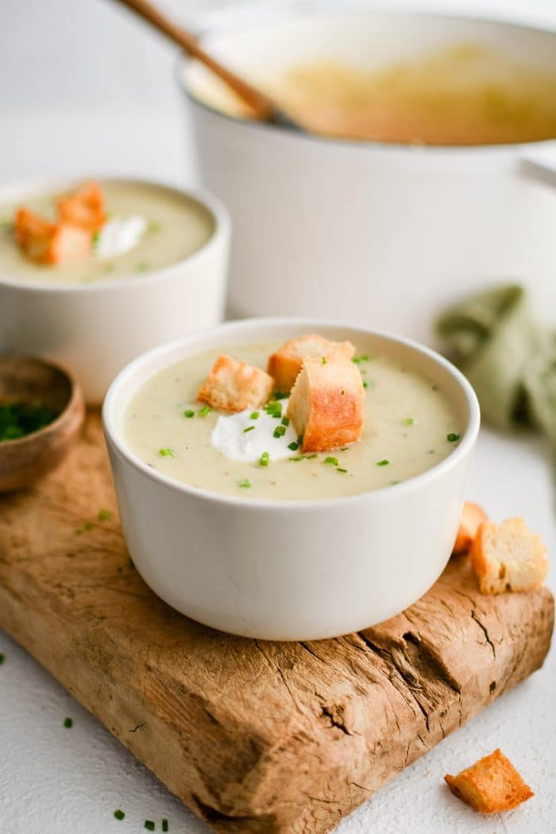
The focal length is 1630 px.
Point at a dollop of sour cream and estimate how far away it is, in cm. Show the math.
Location: (254, 436)
Edge pixels: (211, 434), (296, 436)
Apparent size = √((296 − 211)² + (436 − 434)²) = 85 px
Actual size ≈ 2.7 cm
Distance from the camera = focal length × actual size / apparent size = 1630 × 2.7 / 85 = 51.8 cm
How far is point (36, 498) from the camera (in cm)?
59.8
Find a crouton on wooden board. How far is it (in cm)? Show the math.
Location: (507, 557)
Edge pixels: (475, 537), (544, 580)
Apparent size = √((544 − 475)² + (580 − 537)²) = 81 px
Actual size ≈ 2.7 cm
Distance from the camera = focal length × actual size / apparent size = 1630 × 2.7 / 81 = 54.3 cm
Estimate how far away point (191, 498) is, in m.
0.484
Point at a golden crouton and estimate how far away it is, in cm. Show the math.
Location: (326, 403)
Edge pixels: (323, 451), (330, 360)
Apparent size = √((330 − 323)² + (451 − 360)²) = 91 px
Actual size ≈ 2.9 cm
Distance from the camera = focal length × actual size / apparent size = 1630 × 2.9 / 91 = 51.9 cm
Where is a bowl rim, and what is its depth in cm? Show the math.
Location: (285, 503)
Edge pixels: (102, 413), (478, 422)
Apparent size = √((478 − 102)² + (422 − 413)²) = 376 px
Actual size ≈ 11.7 cm
Distance from the camera = focal length × actual size / apparent size = 1630 × 11.7 / 376 = 50.7 cm
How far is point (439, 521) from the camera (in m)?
0.506
